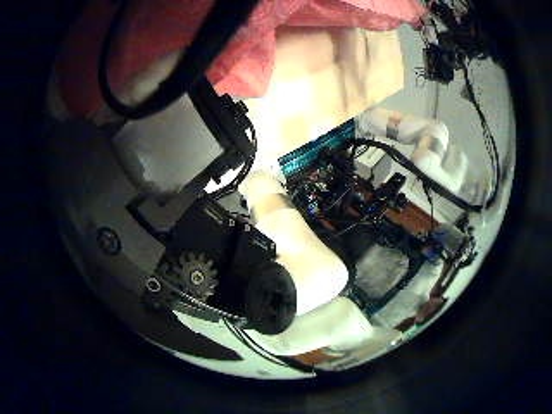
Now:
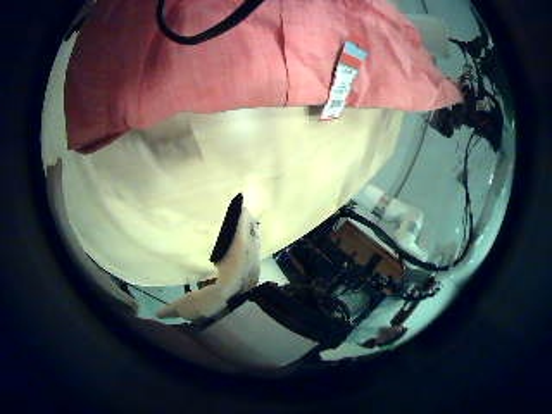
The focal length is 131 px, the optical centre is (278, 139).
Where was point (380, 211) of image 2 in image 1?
[394, 131]
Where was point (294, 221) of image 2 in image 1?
[275, 110]
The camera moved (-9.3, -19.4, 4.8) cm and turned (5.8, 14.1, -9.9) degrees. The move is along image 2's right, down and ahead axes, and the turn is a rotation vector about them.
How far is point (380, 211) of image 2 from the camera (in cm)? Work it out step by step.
In image 1: (394, 131)
Lens distortion: too large to triangulate
Depth by eye ≈ 34.7 cm
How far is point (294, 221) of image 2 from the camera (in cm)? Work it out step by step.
In image 1: (275, 110)
Lens distortion: too large to triangulate
Depth by eye ≈ 22.0 cm
